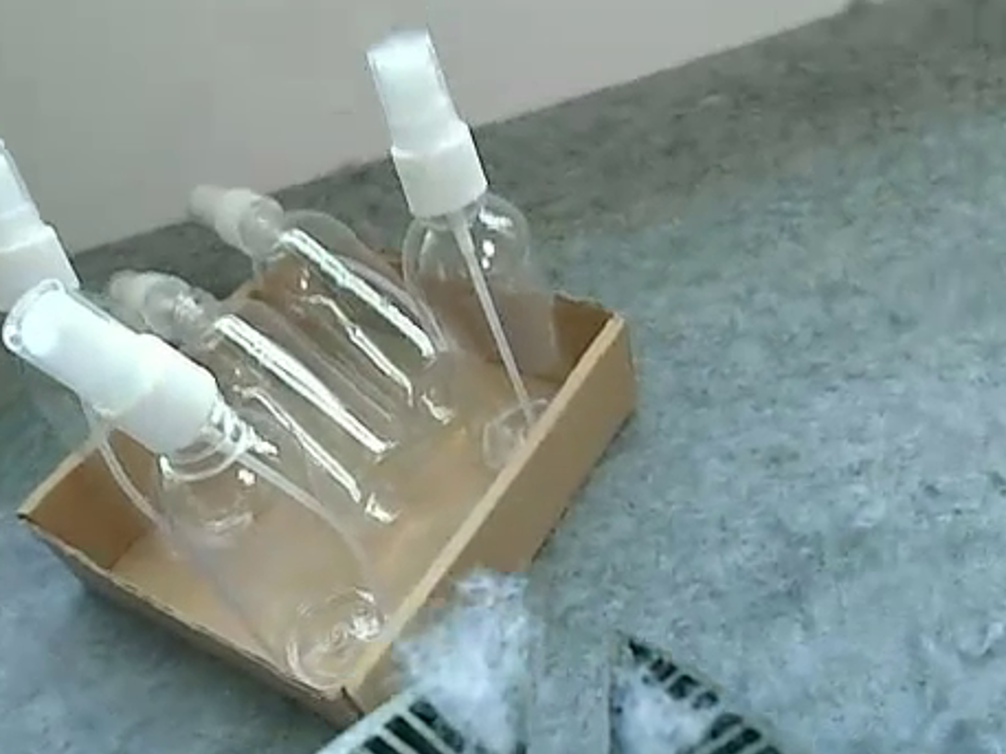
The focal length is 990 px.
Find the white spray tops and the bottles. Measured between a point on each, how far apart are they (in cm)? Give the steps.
White spray tops: at (427, 117), depth ≈ 26.4 cm
Bottles: at (337, 337), depth ≈ 35.5 cm
Gap across the image ≈ 6.2 cm
Depth gap = 35.5 - 26.4 = 9.1 cm
Distance = √(gap across the image² + depth gap²) = √(6.2² + 9.1²) = 11.0 cm
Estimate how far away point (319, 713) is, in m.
0.301
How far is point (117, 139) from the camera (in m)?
0.464
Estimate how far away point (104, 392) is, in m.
0.217
